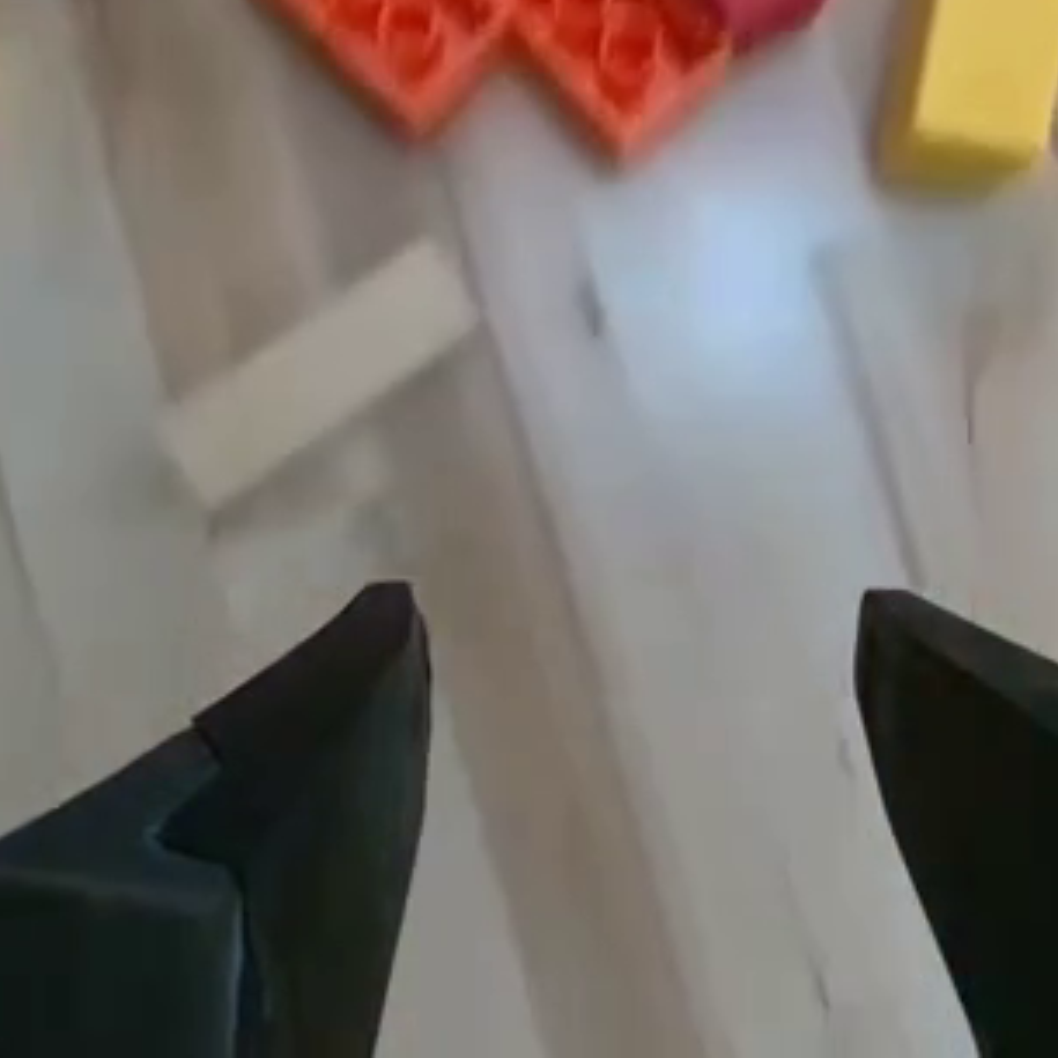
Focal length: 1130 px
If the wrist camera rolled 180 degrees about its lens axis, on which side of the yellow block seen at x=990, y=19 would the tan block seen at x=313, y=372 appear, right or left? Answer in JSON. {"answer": "right"}
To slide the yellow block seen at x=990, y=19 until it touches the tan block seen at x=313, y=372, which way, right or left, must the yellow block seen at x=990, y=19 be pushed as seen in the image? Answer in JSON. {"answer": "left"}
